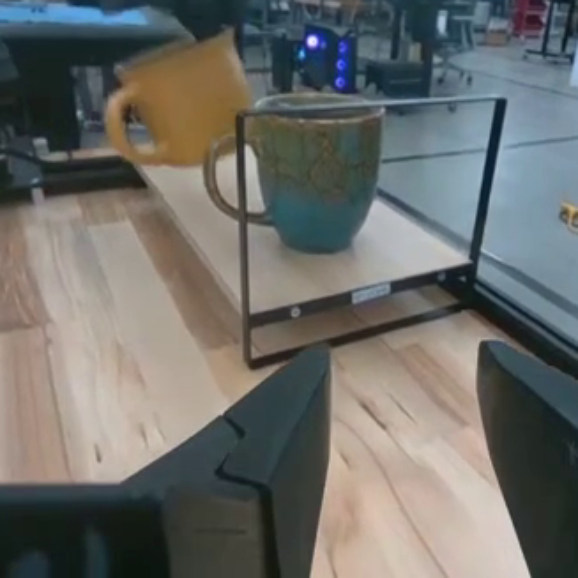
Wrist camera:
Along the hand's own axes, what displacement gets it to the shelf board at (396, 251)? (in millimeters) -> 29 mm to the right, then 109 mm down, then 371 mm forward
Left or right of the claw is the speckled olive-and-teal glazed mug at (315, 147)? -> Left
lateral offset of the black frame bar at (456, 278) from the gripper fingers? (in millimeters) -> 81 mm to the right
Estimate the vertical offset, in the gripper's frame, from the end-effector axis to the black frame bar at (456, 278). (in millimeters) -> 131 mm down
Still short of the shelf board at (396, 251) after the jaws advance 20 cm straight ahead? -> Yes
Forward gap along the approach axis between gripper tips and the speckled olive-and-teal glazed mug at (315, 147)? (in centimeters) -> ~32.4 cm
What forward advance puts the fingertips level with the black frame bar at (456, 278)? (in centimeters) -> ~36.4 cm
